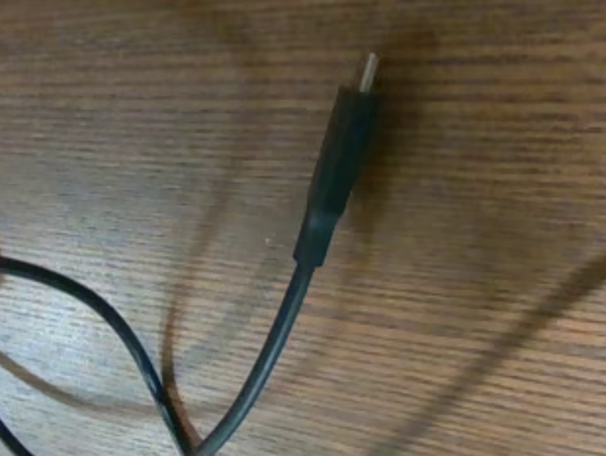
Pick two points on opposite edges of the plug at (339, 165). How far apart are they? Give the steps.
Actual size ≈ 4.1 cm
Edge pixels: (311, 264), (372, 54)
Size in pixels = sqrt((372 - 311)^2 + (264 - 54)^2) = 219 px
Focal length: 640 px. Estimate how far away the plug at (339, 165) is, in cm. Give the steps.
Depth = focal length * actual size / size in pixels = 640 * 4.1 / 219 = 12.0 cm
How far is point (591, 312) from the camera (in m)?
0.12
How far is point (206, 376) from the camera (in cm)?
16.7
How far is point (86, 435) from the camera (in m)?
0.20
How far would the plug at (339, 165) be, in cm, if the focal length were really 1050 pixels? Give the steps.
Depth = focal length * actual size / size in pixels = 1050 * 4.1 / 219 = 19.7 cm
